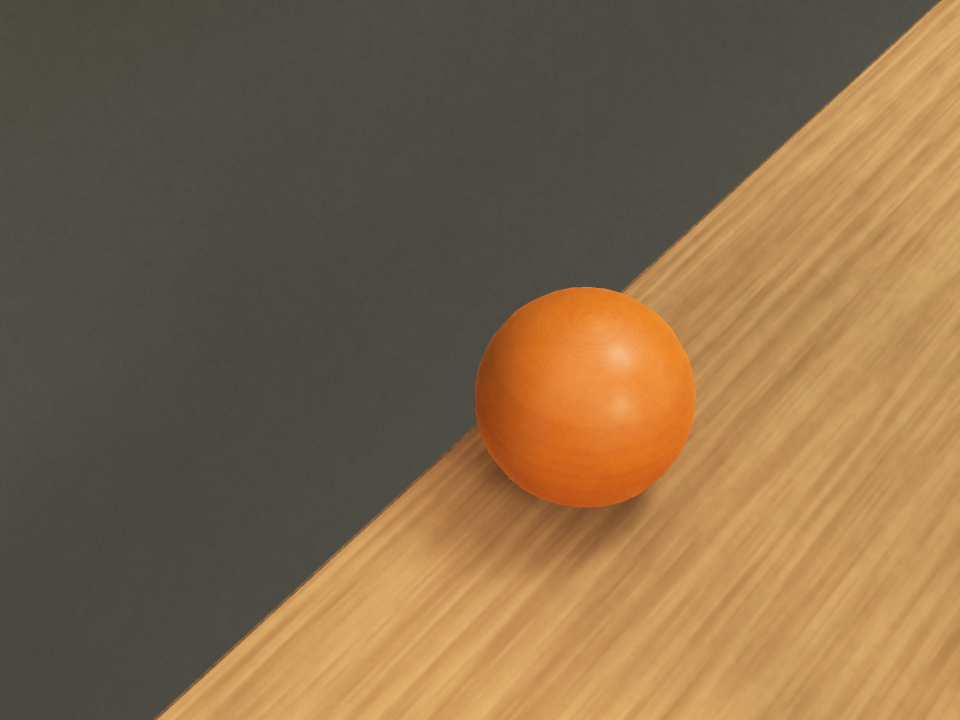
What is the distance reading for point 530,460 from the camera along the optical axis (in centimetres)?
41.4

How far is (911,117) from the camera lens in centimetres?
59.9

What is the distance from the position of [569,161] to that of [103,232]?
14.44 inches

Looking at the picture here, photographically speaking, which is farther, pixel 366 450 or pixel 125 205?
pixel 366 450

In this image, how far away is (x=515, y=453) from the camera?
416 mm

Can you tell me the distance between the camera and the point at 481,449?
0.465m

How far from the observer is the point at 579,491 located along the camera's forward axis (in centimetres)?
41.7

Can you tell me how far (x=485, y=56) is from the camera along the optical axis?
0.735 m

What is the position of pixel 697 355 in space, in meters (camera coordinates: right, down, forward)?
(0.075, -0.002, 0.498)

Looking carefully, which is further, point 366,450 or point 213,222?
point 366,450

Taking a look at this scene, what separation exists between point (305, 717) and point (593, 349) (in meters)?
0.130

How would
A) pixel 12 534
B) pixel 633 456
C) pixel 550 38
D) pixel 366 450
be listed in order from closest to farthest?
pixel 633 456 < pixel 12 534 < pixel 550 38 < pixel 366 450

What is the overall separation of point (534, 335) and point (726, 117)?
0.663 metres

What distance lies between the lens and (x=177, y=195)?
594mm

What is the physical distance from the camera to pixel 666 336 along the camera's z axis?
1.379 ft

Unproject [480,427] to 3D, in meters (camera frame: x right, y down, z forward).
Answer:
(0.000, 0.020, 0.431)
